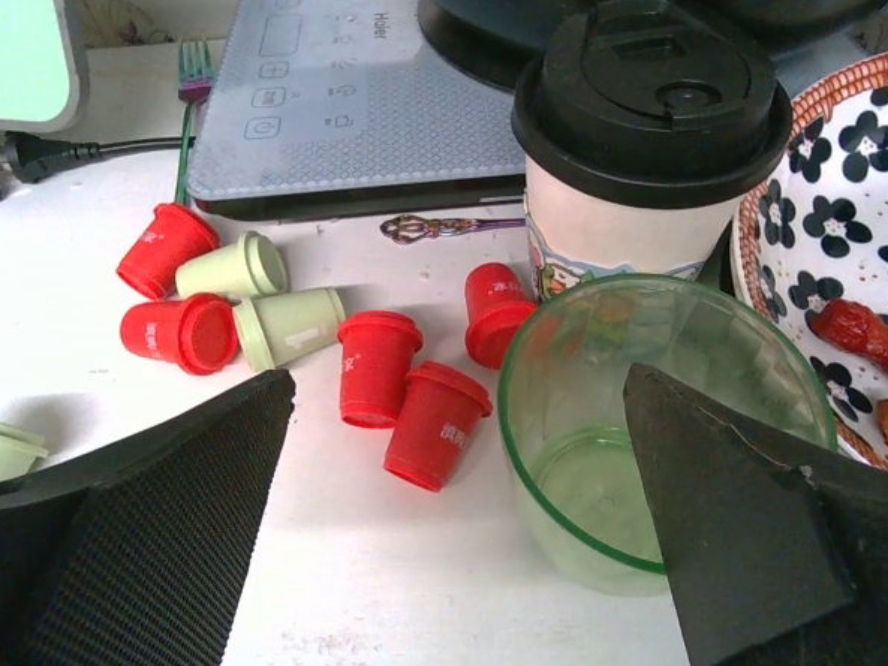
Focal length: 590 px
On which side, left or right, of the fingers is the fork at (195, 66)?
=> left
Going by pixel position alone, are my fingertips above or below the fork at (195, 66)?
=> below
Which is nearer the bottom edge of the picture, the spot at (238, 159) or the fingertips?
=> the fingertips
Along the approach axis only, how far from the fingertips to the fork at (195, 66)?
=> 30.7 cm
